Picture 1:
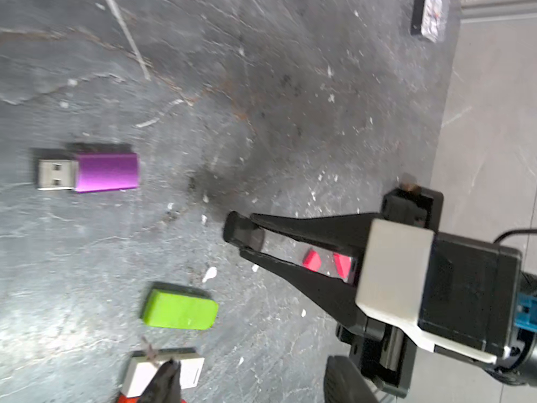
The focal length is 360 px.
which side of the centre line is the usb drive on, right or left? Left
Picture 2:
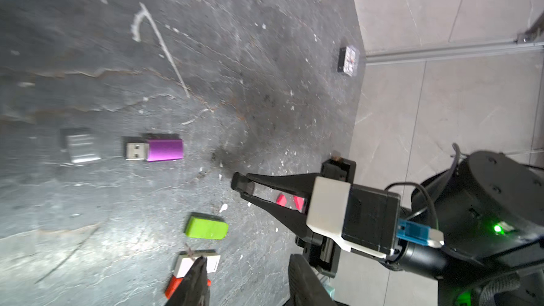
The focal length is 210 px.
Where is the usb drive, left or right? Left
